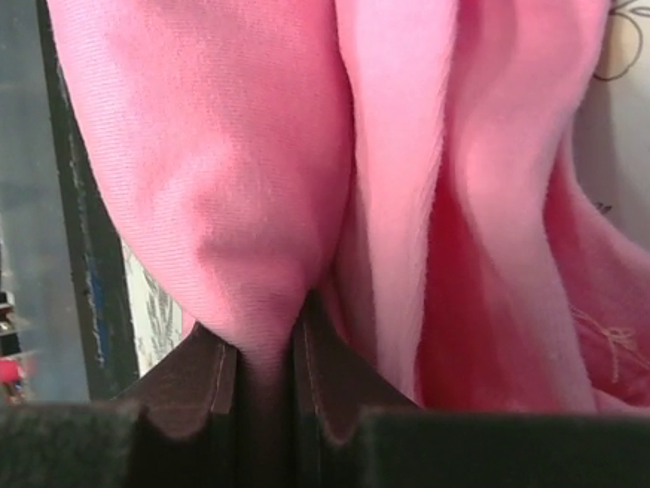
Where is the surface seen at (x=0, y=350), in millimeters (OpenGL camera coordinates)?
(-427, -140, -737)

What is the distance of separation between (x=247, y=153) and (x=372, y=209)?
0.085 ft

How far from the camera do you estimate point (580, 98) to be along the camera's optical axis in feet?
0.316

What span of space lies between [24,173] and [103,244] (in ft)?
0.814

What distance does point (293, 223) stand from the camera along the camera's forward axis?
107 mm

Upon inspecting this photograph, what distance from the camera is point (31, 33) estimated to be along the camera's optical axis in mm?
427

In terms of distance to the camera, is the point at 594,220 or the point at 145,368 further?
the point at 145,368

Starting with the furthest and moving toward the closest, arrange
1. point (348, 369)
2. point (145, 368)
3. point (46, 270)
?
point (46, 270)
point (145, 368)
point (348, 369)

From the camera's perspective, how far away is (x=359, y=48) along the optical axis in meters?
0.108

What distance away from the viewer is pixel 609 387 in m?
0.099

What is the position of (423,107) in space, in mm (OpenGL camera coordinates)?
(16, 23, -100)

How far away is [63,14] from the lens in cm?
10.4

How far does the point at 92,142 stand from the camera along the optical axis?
0.107 metres

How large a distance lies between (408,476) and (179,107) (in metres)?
0.080

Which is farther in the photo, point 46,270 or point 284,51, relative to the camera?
point 46,270

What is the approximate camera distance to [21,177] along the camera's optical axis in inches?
21.79

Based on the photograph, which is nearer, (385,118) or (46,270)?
(385,118)

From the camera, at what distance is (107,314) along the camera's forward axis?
1.189 ft

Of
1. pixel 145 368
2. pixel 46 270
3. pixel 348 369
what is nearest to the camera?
pixel 348 369

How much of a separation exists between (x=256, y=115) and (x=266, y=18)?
1.8 centimetres

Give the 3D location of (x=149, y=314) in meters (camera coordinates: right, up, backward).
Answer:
(-0.091, -0.036, -0.296)
